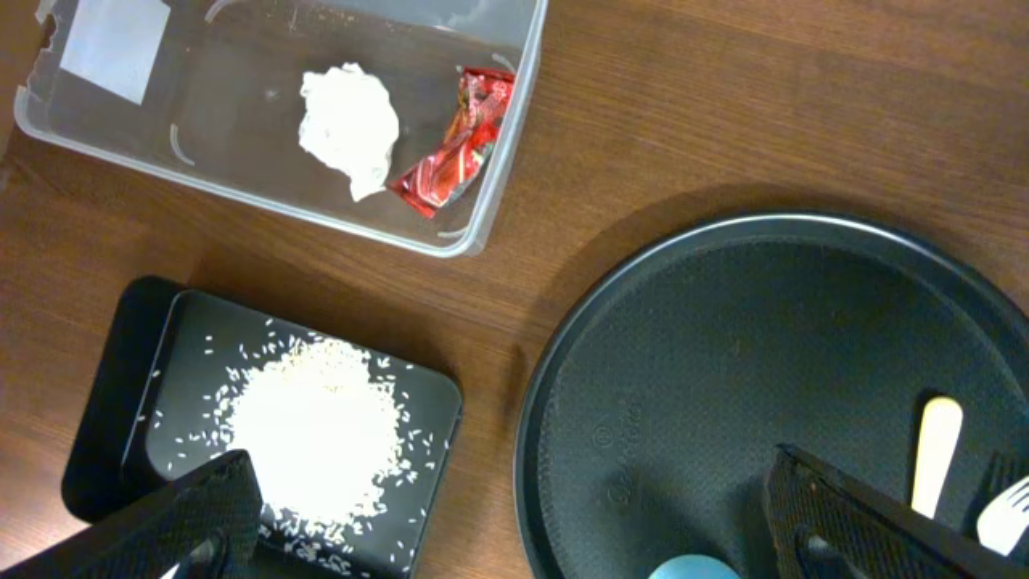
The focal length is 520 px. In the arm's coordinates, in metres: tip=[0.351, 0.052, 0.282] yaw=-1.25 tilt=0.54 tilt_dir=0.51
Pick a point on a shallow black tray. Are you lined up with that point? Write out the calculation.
Shallow black tray: pixel (780, 328)
Spot straight below the gripper: (560, 369)
Offset right in the image ≈ 0.154 m
Offset up in the image ≈ 0.029 m
Image right, in the arm's axes = (cos(yaw), sin(yaw)) = (cos(-1.25), sin(-1.25)) = (0.315, -0.949)
Image up, in the arm's axes = (-sin(yaw), cos(yaw)) = (0.949, 0.315)
Move = offset right * image right + offset up * image up = 0.154 * (0.315, -0.949) + 0.029 * (0.949, 0.315) = (0.076, -0.137) m
New position = tip + move = (0.351, 0.052) + (0.076, -0.137) = (0.427, -0.085) m
Distance to move = sqrt(0.076^2 + (-0.137)^2) = 0.157 m
Lined up (within 0.02 m)? 0.157 >= 0.02, so no
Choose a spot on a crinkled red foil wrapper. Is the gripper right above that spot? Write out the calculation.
Crinkled red foil wrapper: pixel (438, 179)
Spot straight below the gripper: (560, 369)
Offset right in the image ≈ -0.085 m
Offset up in the image ≈ 0.132 m
Image right, in the arm's axes = (cos(yaw), sin(yaw)) = (cos(-1.25), sin(-1.25)) = (0.315, -0.949)
Image up, in the arm's axes = (-sin(yaw), cos(yaw)) = (0.949, 0.315)
Move = offset right * image right + offset up * image up = -0.085 * (0.315, -0.949) + 0.132 * (0.949, 0.315) = (0.098, 0.122) m
New position = tip + move = (0.351, 0.052) + (0.098, 0.122) = (0.449, 0.174) m
Distance to move = sqrt(0.098^2 + 0.122^2) = 0.156 m
Lined up (within 0.02 m)? 0.156 >= 0.02, so no
